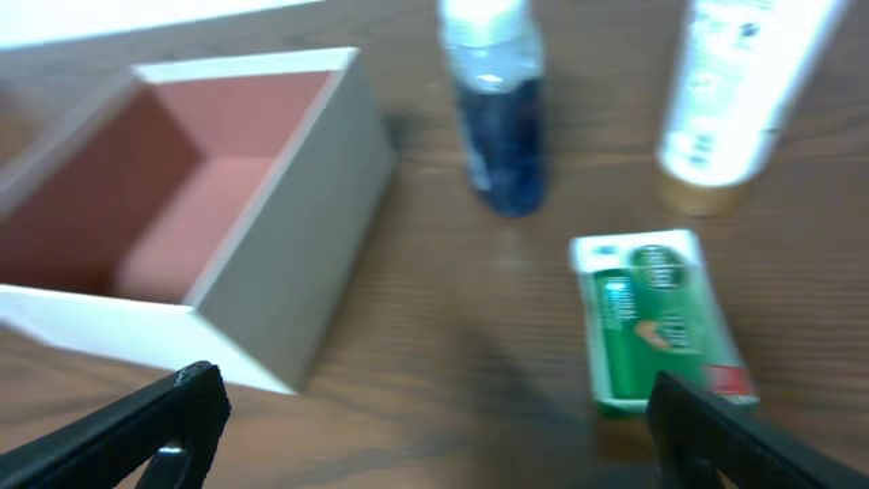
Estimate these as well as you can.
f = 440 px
The approach-axis offset between the TCP and the green packet is 0.078 m.
Relative to the gripper, the green packet is on the right.
